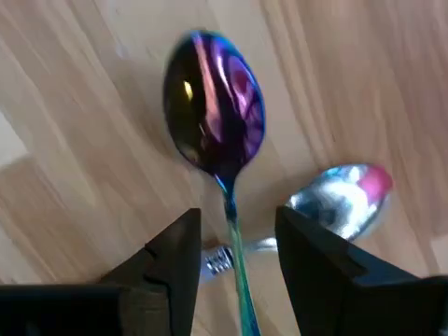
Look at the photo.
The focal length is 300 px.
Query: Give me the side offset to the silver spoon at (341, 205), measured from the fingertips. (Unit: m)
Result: 0.042 meters to the right
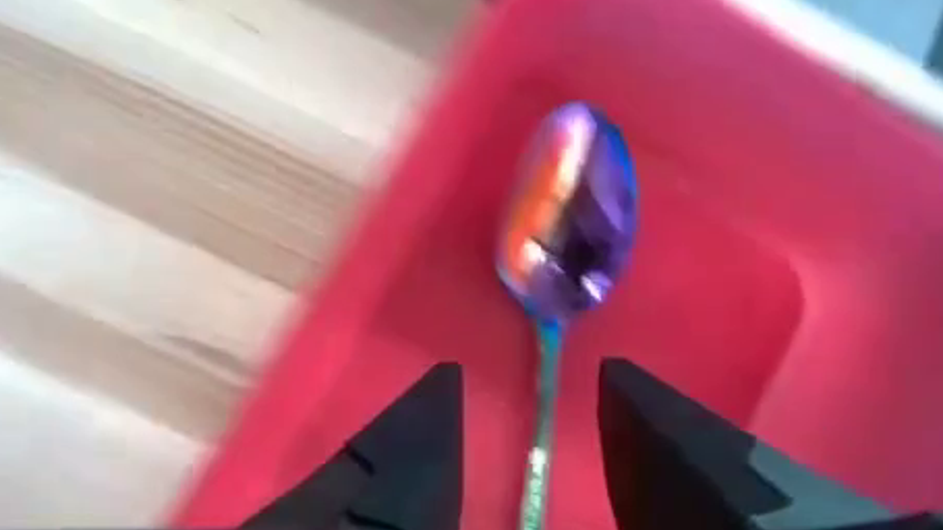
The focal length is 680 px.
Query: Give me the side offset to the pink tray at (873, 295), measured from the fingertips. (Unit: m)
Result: 0.099 meters to the right
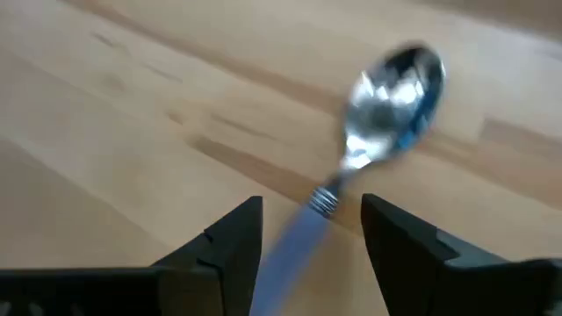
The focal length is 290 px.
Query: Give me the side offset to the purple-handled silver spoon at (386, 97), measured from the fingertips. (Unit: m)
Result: 0.033 meters to the right
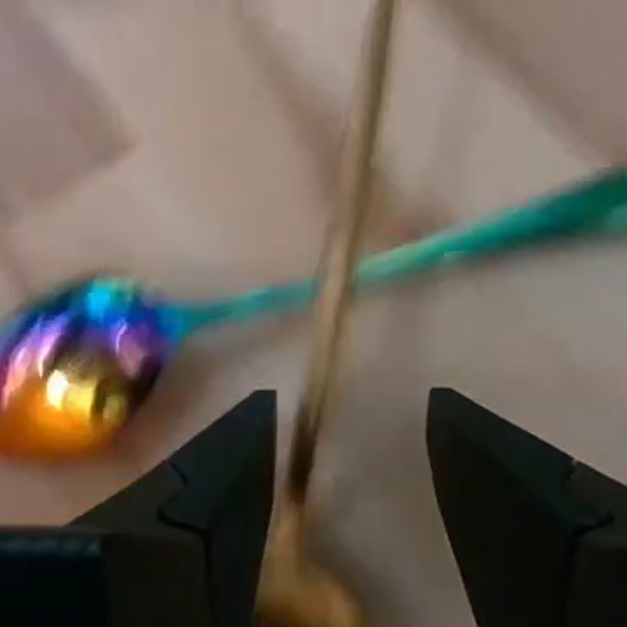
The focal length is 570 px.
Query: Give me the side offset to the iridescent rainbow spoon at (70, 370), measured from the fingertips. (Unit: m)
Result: 0.052 meters to the left
